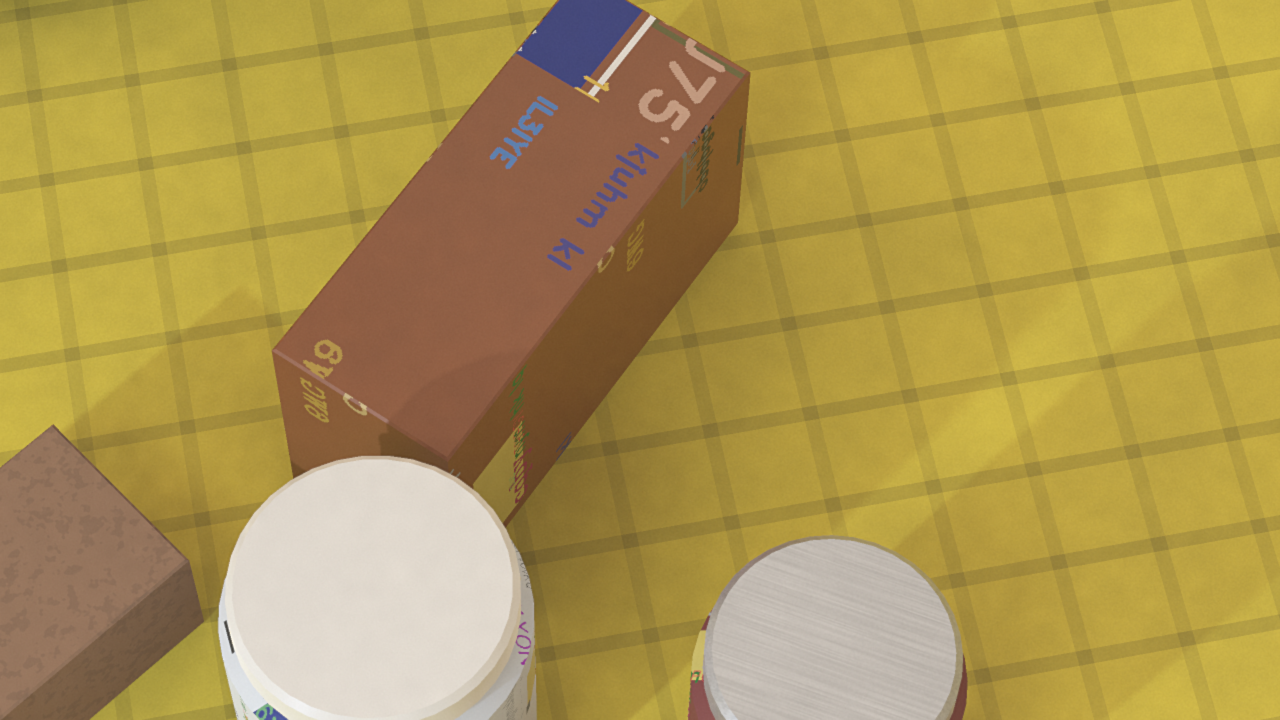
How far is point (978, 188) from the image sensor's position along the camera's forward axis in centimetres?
112.6

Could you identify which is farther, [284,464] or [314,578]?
[284,464]

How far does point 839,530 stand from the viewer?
1.073 meters

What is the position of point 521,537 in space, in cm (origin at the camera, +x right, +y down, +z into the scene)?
(-3.5, 5.3, 107.0)

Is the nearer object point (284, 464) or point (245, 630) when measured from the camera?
point (245, 630)

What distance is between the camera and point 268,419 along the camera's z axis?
3.565 feet

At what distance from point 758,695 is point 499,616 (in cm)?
7.1

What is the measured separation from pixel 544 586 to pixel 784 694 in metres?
0.148

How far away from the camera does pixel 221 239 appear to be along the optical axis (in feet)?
3.655

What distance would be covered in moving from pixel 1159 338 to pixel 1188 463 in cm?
4.3

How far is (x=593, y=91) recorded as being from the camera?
1.033 m

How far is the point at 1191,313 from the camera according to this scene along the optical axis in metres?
1.108

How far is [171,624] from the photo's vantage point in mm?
1038

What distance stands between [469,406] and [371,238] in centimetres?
6.0

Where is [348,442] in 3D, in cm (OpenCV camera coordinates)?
(-8.3, 2.3, 101.6)

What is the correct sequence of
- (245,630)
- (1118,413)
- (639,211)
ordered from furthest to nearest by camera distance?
1. (1118,413)
2. (639,211)
3. (245,630)

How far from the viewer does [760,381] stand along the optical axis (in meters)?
1.095
